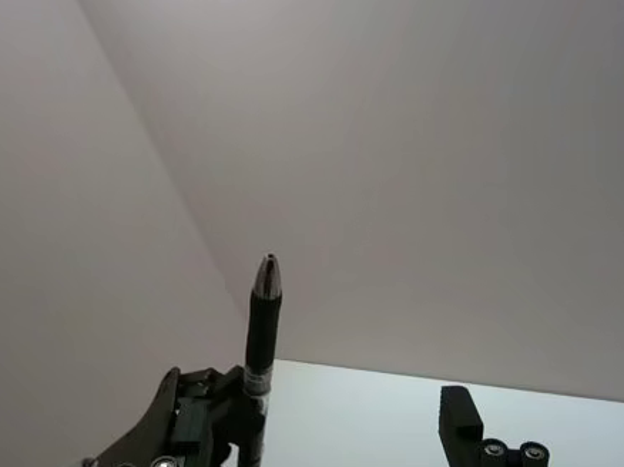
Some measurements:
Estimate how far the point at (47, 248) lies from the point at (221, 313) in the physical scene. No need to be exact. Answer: Looks like 308 millimetres.
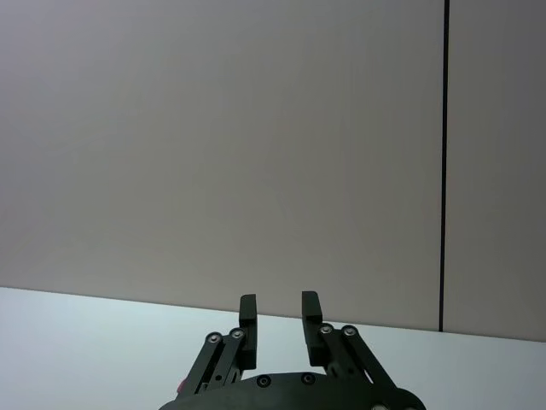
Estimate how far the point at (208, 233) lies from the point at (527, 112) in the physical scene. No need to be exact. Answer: Looks like 416 millimetres.
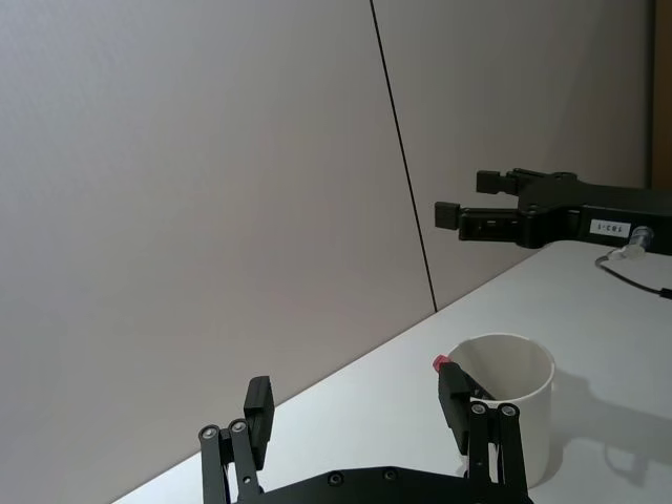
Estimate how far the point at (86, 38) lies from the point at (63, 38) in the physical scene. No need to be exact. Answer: Looks like 18 millimetres.
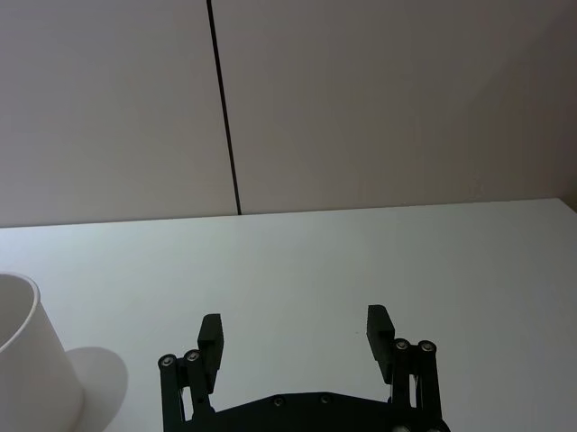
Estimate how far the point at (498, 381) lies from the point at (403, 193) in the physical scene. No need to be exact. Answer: Looks like 247 millimetres.
